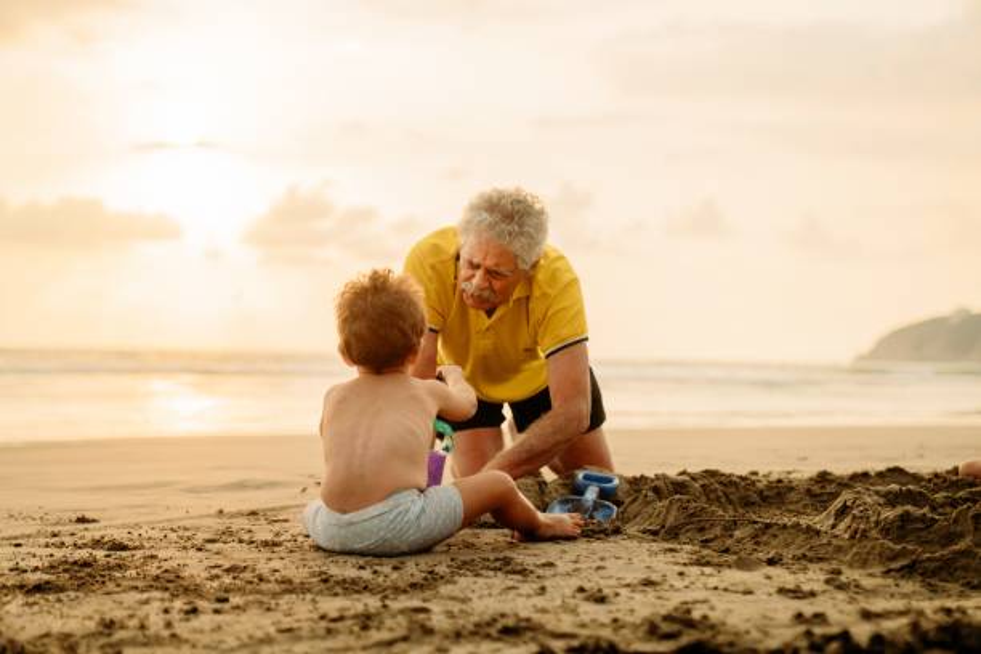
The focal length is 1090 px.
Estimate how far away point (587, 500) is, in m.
5.09
